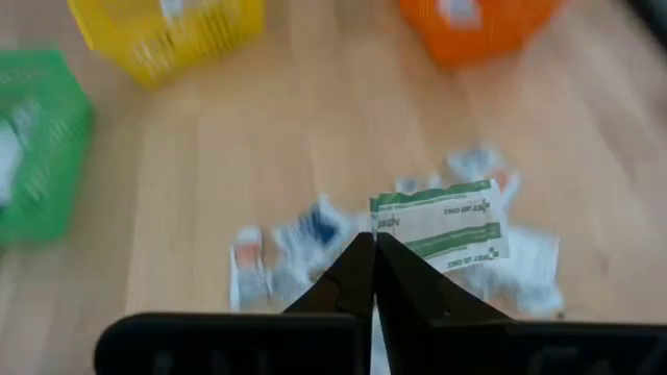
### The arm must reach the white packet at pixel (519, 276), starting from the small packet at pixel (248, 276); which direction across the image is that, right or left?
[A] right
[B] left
A

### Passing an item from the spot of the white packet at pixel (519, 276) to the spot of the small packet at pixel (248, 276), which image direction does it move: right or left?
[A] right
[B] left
B

